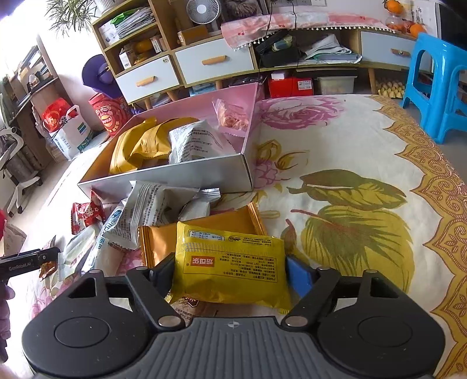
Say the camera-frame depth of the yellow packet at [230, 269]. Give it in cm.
Depth: 11.6 cm.

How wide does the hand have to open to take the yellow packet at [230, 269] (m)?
Just about 0.041 m.

